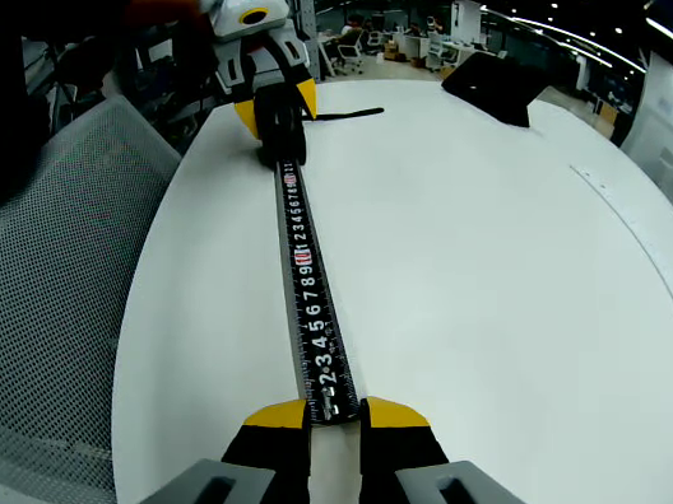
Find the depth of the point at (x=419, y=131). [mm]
Approx. 320 mm
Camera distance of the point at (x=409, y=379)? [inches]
Approx. 5.1 in
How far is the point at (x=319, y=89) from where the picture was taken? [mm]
Approx. 496 mm
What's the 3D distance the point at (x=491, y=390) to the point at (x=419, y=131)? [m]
Approx. 0.311 m
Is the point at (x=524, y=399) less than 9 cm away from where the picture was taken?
No
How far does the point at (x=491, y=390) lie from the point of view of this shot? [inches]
Approx. 4.7 in
